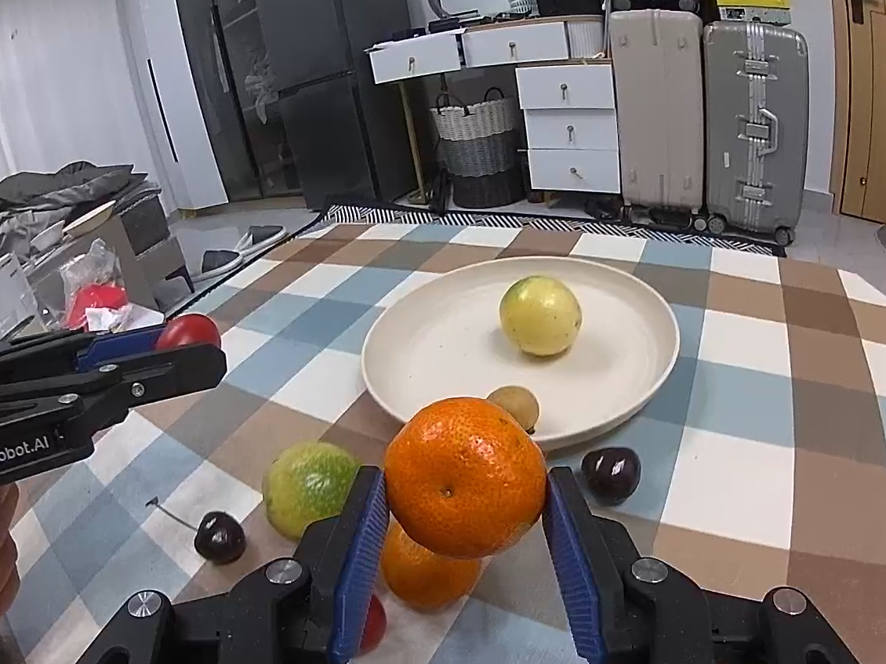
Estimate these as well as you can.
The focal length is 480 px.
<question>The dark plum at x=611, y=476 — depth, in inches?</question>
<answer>8.0 inches</answer>
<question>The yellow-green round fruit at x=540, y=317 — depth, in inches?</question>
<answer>11.1 inches</answer>
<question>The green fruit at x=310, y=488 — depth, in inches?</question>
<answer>7.4 inches</answer>
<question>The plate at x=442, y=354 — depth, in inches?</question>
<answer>12.7 inches</answer>
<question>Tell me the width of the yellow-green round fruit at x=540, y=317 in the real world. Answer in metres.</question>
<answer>0.053 metres</answer>
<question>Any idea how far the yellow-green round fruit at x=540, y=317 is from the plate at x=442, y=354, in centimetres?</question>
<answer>7.6 centimetres</answer>
